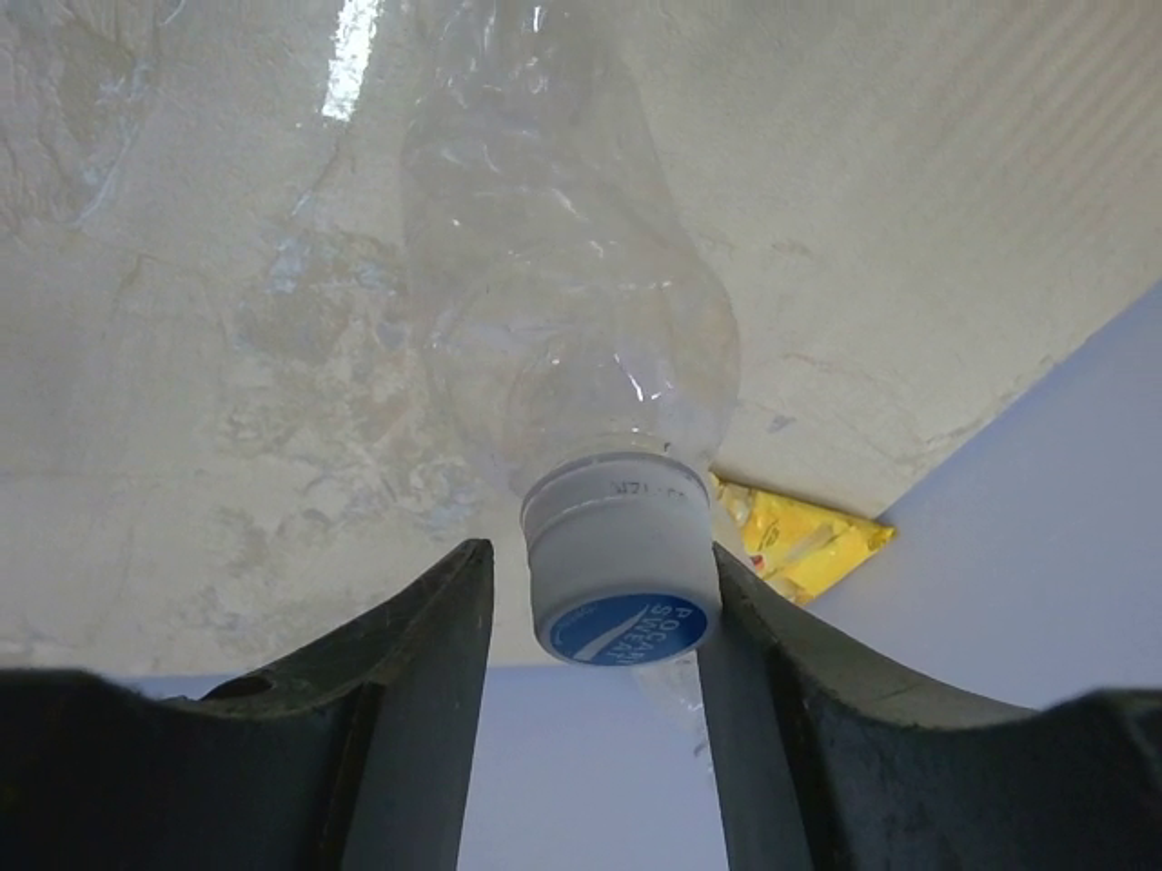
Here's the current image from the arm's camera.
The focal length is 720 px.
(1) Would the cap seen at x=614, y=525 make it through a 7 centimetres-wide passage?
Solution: Yes.
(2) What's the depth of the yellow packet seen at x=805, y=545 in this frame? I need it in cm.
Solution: 53.7 centimetres.
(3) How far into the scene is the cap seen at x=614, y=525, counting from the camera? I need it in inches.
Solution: 4.5 inches.
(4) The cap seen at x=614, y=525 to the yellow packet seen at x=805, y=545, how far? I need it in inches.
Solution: 17.9 inches.
